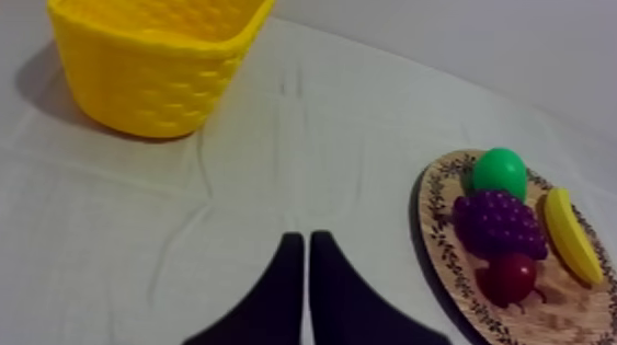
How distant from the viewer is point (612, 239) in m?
0.530

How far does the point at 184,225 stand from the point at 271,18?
1.439 feet

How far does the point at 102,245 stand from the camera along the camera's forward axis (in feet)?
0.963

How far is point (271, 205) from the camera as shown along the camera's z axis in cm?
38.2

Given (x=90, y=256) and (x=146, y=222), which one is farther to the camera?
(x=146, y=222)

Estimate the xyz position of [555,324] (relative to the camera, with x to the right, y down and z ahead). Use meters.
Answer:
(0.260, 0.160, 0.370)

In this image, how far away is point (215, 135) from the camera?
0.425 metres

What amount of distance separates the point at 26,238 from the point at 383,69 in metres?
0.547

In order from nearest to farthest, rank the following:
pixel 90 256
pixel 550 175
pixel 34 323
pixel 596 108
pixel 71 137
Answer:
pixel 34 323 → pixel 90 256 → pixel 71 137 → pixel 550 175 → pixel 596 108

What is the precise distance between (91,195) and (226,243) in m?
0.122

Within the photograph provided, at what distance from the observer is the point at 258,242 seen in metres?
0.347

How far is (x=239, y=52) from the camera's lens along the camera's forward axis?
13.24 inches

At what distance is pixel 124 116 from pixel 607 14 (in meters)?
0.835

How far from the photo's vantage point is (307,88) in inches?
21.26

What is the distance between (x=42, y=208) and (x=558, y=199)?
576 mm

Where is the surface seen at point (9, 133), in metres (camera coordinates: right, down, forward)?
(-0.286, -0.037, 0.331)

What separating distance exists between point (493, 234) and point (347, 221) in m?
0.149

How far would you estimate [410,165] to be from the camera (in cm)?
49.3

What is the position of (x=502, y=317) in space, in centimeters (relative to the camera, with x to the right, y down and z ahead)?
(18.4, 13.7, 35.5)

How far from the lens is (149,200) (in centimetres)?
34.0

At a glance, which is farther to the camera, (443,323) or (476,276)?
(476,276)

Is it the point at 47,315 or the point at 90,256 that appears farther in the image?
the point at 90,256

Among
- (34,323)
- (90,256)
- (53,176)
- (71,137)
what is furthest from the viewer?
(71,137)
